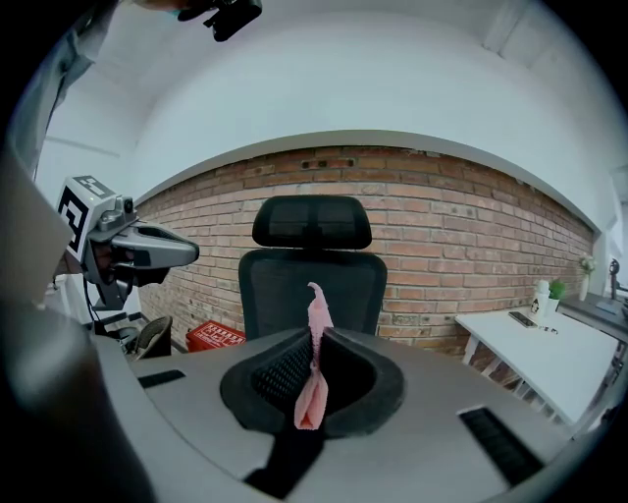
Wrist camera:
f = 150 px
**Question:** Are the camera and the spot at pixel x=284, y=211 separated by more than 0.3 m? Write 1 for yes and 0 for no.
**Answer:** 1

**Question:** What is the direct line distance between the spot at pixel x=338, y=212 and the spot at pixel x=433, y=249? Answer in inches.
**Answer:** About 18.0 in.

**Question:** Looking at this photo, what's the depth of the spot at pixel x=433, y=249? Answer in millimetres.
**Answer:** About 536 mm.

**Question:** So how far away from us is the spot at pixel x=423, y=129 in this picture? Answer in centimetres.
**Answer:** About 38.5 cm.

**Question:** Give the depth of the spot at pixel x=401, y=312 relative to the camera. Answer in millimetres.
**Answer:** About 581 mm.

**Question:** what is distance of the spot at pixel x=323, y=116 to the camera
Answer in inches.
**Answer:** About 18.1 in.

